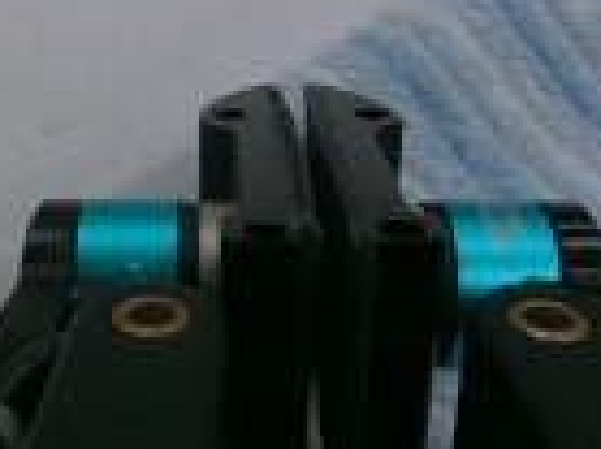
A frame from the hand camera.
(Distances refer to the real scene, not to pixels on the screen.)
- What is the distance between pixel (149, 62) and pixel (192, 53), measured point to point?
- 6 mm.
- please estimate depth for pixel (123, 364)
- 65 mm.
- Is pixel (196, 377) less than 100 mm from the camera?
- Yep.
